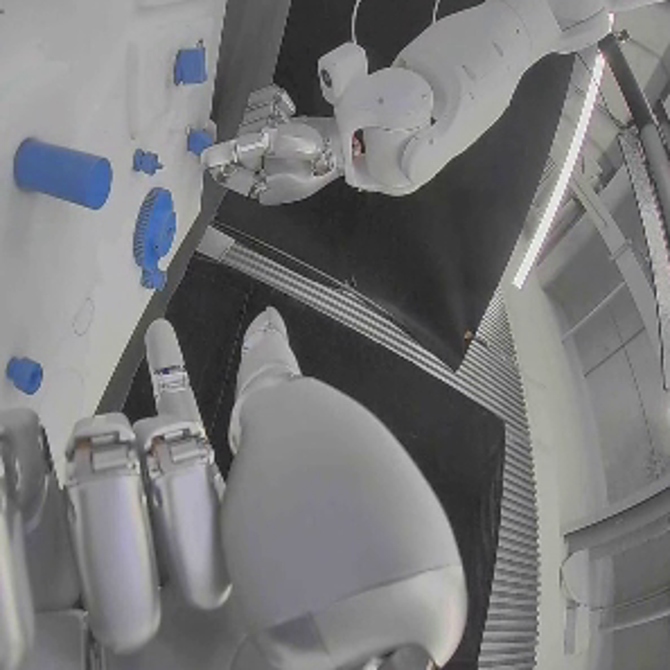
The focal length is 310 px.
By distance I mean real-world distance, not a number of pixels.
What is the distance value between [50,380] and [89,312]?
5.1 cm

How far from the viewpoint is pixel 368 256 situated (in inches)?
49.12

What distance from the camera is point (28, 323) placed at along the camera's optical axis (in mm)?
96

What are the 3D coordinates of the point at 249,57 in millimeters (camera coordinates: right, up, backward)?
(-108, 346, -391)

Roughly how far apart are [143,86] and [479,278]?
1.348 metres

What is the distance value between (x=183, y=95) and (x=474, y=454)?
149.2 centimetres

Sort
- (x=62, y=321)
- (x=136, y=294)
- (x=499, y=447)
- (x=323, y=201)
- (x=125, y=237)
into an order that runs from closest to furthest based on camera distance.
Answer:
(x=62, y=321), (x=125, y=237), (x=136, y=294), (x=323, y=201), (x=499, y=447)

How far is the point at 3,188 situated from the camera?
0.064 m

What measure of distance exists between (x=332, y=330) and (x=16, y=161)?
1.173 m

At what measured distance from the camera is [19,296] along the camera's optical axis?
3.38 inches

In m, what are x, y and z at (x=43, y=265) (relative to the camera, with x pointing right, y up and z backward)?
(-0.137, 0.033, -0.101)

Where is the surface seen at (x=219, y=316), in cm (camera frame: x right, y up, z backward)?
(-40.2, 5.6, -102.5)

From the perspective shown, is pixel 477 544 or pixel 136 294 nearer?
pixel 136 294

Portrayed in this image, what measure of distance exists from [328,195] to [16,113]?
110.7 cm

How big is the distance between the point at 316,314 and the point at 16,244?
1.159m

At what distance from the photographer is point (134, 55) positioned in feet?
0.428

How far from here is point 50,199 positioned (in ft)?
0.312

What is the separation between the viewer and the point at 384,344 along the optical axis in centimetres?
135.5

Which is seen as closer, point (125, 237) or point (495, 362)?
point (125, 237)

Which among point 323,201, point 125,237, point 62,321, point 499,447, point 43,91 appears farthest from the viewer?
point 499,447

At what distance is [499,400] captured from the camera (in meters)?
1.633

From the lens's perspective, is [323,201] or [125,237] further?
[323,201]

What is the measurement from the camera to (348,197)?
1120 millimetres
